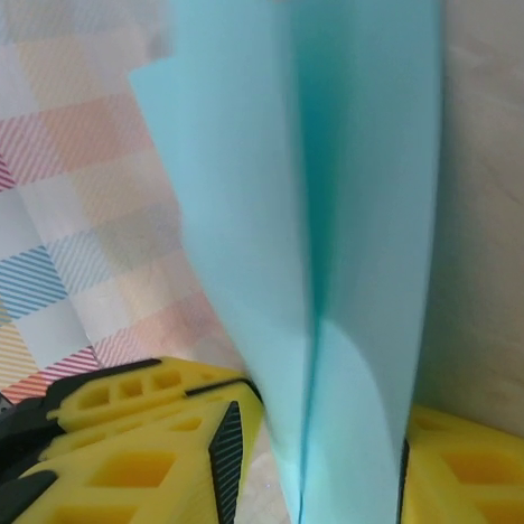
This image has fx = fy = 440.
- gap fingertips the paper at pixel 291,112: 63 mm
